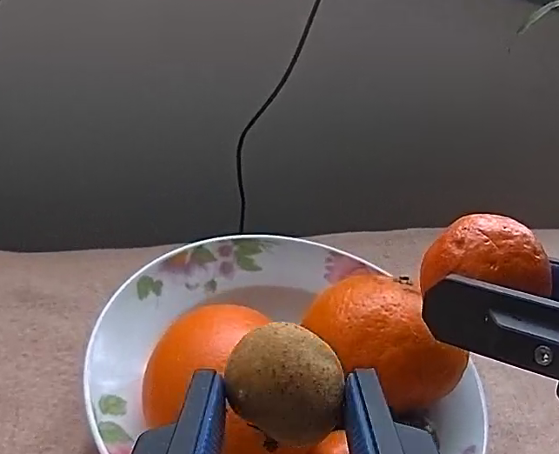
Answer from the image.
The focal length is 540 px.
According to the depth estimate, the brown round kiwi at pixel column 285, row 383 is 11.0 cm from the camera.
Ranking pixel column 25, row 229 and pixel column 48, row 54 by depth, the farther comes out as pixel column 25, row 229.
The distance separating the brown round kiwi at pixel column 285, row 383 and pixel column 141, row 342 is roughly 13.4 cm.
